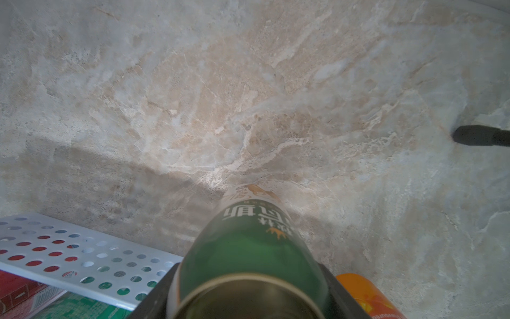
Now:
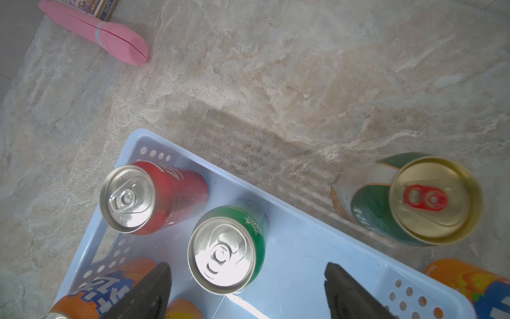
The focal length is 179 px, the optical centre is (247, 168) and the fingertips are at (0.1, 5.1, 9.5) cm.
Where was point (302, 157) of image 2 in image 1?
[183, 190]
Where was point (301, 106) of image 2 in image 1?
[170, 126]
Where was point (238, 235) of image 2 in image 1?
out of view
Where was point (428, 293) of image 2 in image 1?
out of view
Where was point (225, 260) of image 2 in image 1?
out of view
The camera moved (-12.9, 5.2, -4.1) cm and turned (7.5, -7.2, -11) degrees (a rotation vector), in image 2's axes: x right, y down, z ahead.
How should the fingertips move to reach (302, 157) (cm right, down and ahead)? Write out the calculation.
Same point in image 1: (183, 190)
Lens distortion: small
Without the rotation = (183, 190) rotated by (-7.5, 7.2, 11) degrees = (201, 202)
Disparity in x = 201 - 302 = -101 px
Pixels from centre = 201 - 247 = -46 px
Depth = (focal length * move right - pixels from centre * move ahead) / disparity = (179 * (-12.9) - (-46) * (-4.1)) / (-101) = (-2309.1 - 188.6) / (-101) = -2497.7 / (-101) = 24.7 cm
Right of the camera = (x - centre x) * depth / focal length = (302 - 247) * 24.7 / 179 = 7.6 cm
Down from the camera = (y - centre y) * depth / focal length = (157 - 168) * 24.7 / 179 = -1.5 cm
From the fingertips = (right, down, depth) - fingertips = (7.6, -1.5, 24.7) - (0.1, 5.1, 9.5) = (7.5, -6.6, 15.2) cm
If I closed now, would that point be between the fingertips? no
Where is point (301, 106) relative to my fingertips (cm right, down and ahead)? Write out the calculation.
Same point in image 1: (170, 126)
Lens distortion: small
Without the rotation = (170, 126) rotated by (-7.5, 7.2, 11) degrees = (203, 140)
Disparity in x = 203 - 301 = -98 px
Pixels from centre = 203 - 247 = -44 px
Depth = (focal length * move right - pixels from centre * move ahead) / disparity = (179 * (-12.9) - (-44) * (-4.1)) / (-98) = (-2309.1 - 180.4) / (-98) = -2489.5 / (-98) = 25.4 cm
Right of the camera ~ 7.8 cm
Down from the camera ~ -8.3 cm
From the fingertips = (right, down, depth) - fingertips = (7.8, -8.3, 25.4) - (0.1, 5.1, 9.5) = (7.7, -13.4, 15.9) cm
If I closed now, would that point be between the fingertips? no
